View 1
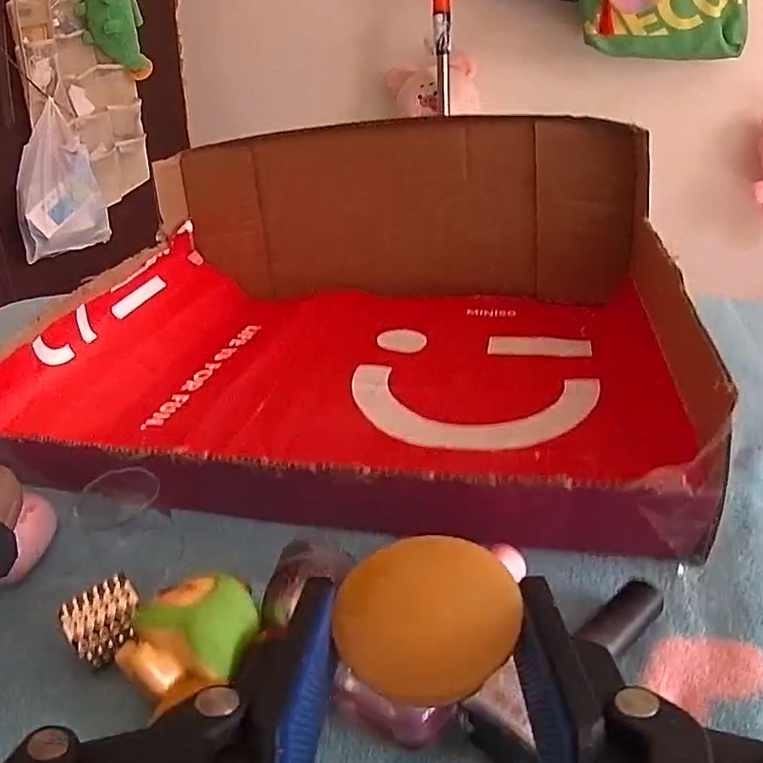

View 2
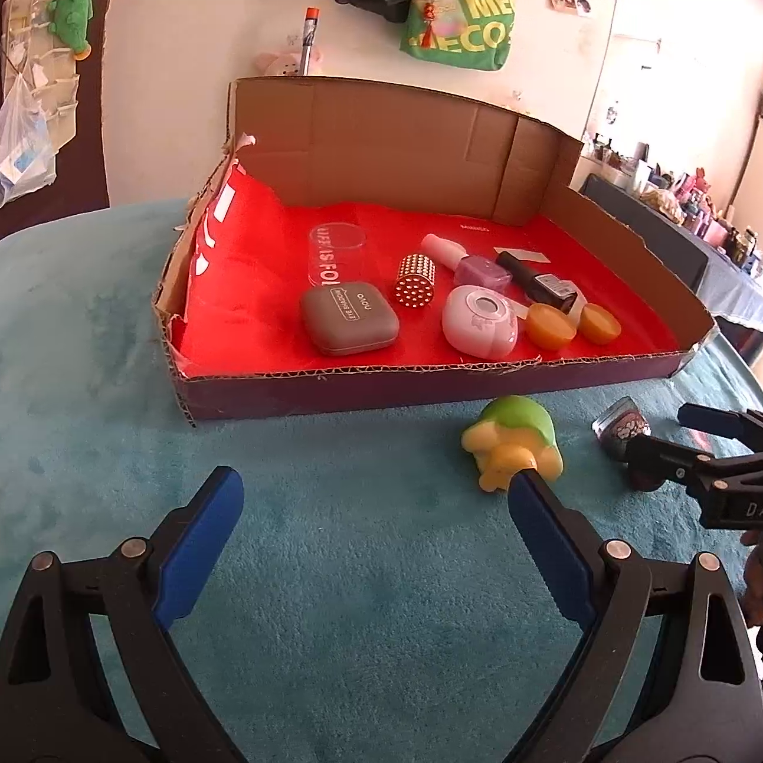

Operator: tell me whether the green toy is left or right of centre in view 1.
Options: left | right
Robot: left
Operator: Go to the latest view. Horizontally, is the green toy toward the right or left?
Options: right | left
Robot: right
